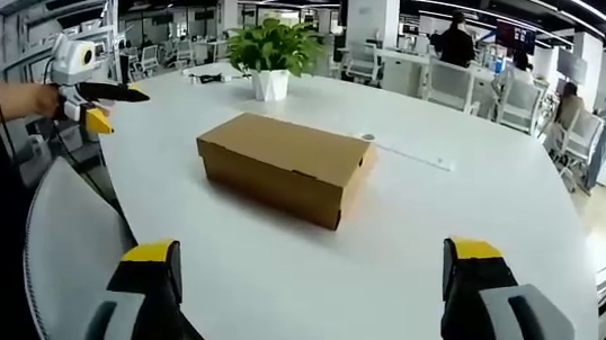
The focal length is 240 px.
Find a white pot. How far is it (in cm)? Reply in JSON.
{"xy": [268, 83], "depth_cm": 87.6}
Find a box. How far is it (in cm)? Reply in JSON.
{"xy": [301, 170], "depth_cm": 34.2}
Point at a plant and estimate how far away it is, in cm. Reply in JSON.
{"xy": [270, 46], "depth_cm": 76.4}
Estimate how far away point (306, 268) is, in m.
0.290
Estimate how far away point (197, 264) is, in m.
0.276
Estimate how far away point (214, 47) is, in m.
5.354
